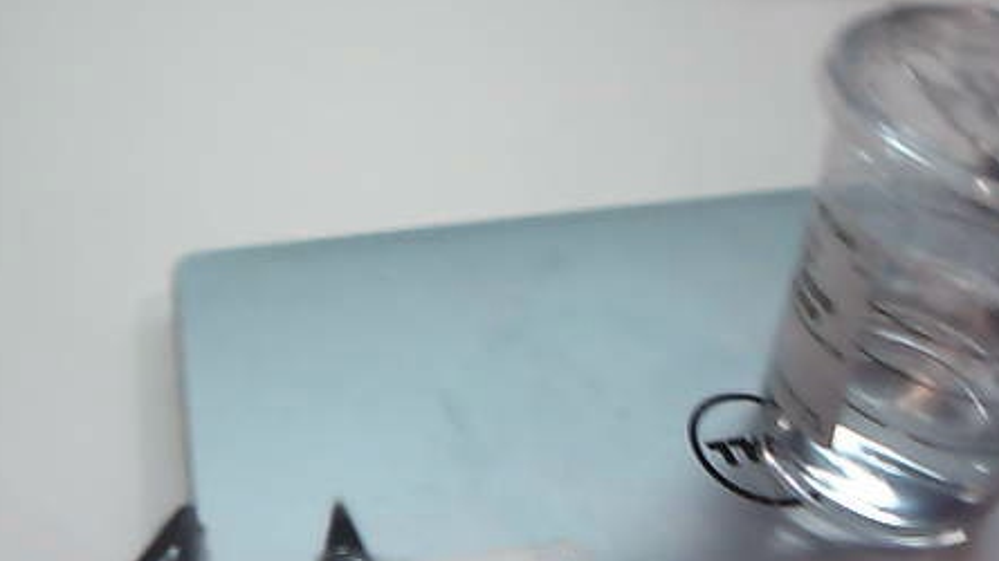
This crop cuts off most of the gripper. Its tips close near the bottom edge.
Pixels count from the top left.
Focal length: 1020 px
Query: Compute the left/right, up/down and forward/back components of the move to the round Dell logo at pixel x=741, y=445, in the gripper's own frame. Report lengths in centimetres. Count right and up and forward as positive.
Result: 11.7, -14.1, 15.1
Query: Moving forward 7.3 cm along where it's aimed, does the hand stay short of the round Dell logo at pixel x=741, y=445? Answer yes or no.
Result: Yes.
